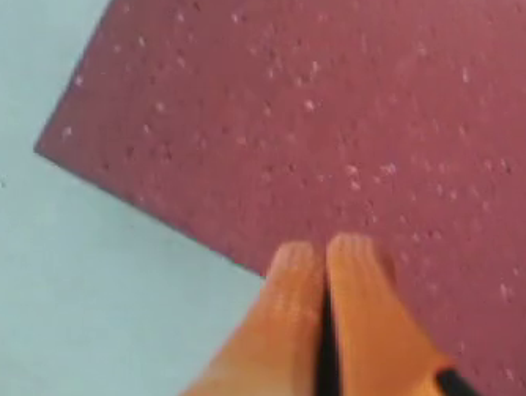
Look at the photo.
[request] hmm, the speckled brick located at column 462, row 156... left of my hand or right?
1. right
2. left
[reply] 1
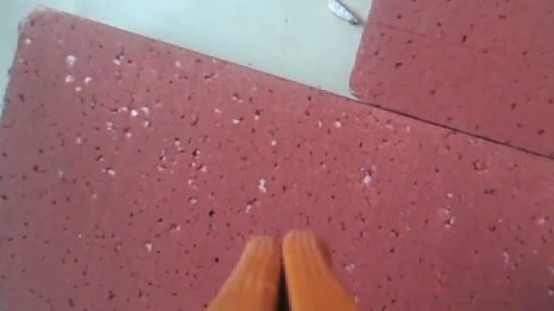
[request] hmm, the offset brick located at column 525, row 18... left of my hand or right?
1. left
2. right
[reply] 2
